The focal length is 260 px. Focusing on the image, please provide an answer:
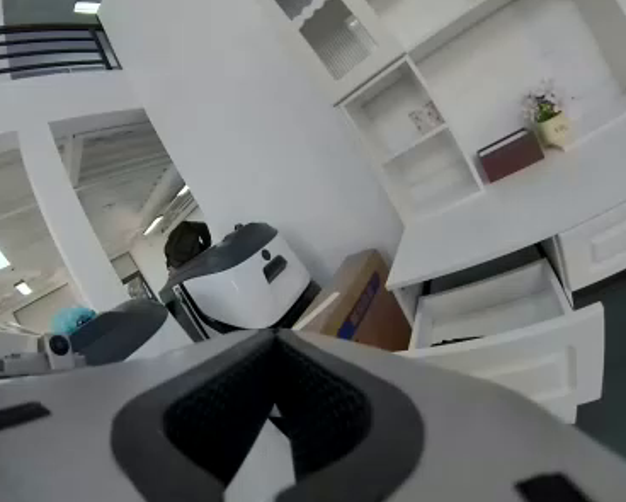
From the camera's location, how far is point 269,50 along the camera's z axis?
1.013m

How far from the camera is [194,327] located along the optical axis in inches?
44.23

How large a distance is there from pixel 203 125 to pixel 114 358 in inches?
56.00

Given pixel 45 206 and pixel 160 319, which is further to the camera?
pixel 45 206

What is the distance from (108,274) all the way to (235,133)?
1123 millimetres

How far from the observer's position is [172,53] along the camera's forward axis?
1.240m

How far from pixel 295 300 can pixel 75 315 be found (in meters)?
0.854

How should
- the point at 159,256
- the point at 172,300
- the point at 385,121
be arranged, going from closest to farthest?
the point at 385,121 → the point at 172,300 → the point at 159,256

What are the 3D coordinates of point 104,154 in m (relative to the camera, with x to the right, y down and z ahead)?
(-2.170, -0.950, 2.035)

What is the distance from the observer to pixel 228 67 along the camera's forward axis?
3.746ft

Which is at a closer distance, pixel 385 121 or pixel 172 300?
pixel 385 121

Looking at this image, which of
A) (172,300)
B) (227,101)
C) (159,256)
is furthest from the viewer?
(159,256)

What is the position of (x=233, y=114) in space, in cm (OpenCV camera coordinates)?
(-44.2, -76.7, 127.6)

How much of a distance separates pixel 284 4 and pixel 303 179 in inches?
31.59

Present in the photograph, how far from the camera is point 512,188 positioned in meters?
0.659

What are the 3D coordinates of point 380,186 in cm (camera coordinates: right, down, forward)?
(30.7, -28.5, 112.6)

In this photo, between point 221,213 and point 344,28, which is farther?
point 221,213

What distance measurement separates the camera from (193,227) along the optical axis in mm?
1217

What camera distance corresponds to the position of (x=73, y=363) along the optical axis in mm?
153

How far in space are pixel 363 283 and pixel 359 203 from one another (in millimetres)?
399

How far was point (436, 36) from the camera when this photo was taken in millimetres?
603

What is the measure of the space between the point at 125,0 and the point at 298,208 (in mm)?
2327

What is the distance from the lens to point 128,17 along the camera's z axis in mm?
1232
